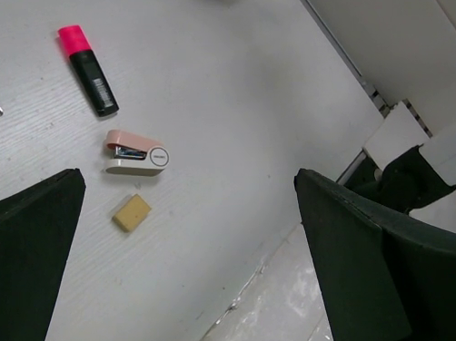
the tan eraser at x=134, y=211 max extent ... 3.4 cm.
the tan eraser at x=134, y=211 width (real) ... 2.3 cm.
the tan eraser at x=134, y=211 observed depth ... 34.8 cm.
